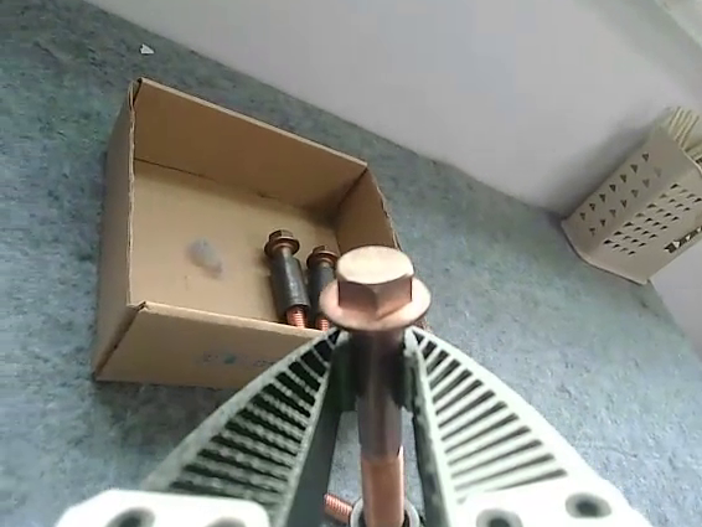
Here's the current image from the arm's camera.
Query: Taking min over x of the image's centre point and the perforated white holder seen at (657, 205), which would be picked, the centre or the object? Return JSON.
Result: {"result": "the centre"}
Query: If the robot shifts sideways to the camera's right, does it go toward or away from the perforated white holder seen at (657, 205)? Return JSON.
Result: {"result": "toward"}
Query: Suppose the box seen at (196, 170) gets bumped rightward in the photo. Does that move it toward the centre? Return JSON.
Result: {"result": "yes"}
